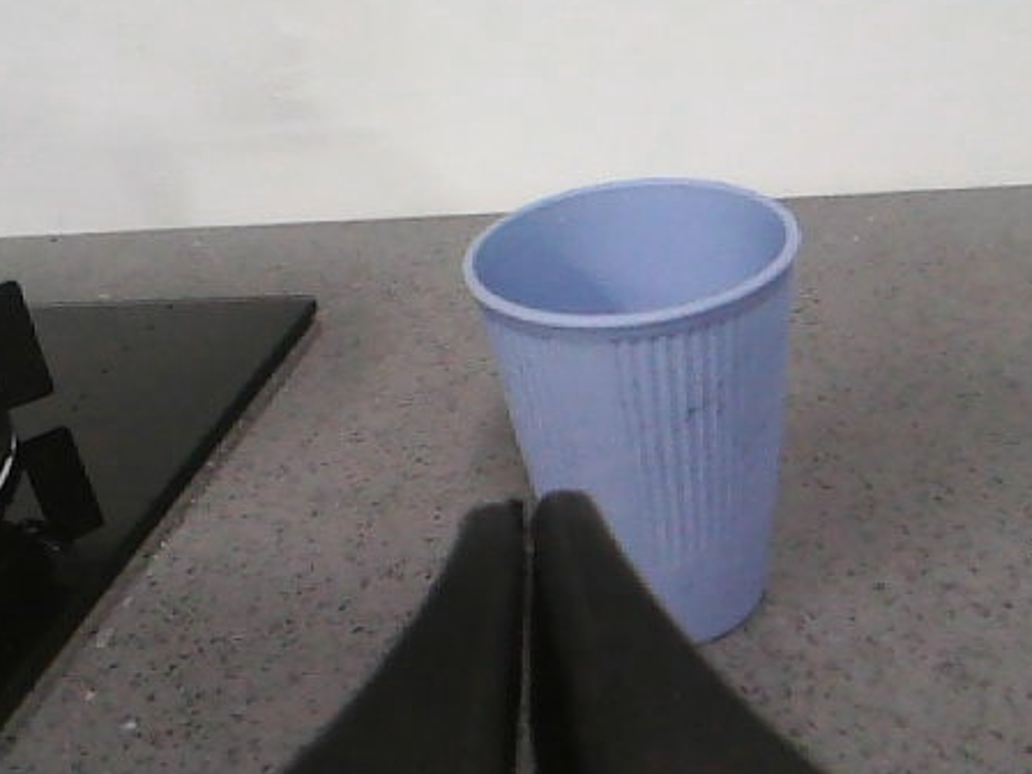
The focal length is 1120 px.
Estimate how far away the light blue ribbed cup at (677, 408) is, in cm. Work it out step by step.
True size ≈ 6.6 cm
Edge pixels: (506, 393), (781, 417)
Apparent size = √((781 − 506)² + (417 − 393)²) = 276 px
Distance = focal length × true size / apparent size = 1120 × 6.6 / 276 = 26.8 cm
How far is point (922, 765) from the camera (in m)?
0.255
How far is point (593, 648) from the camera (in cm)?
8.3
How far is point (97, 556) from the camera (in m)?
0.357
